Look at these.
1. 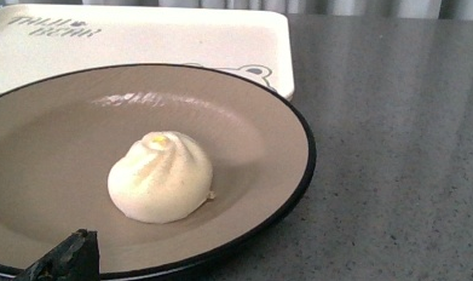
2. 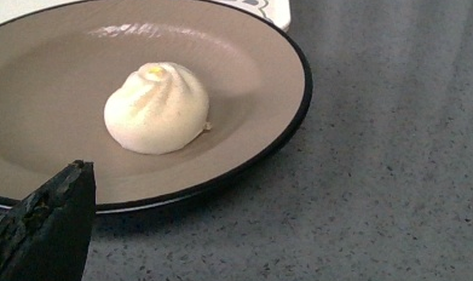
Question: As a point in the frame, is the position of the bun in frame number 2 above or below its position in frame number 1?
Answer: above

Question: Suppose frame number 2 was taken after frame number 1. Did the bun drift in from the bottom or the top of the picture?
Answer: the bottom

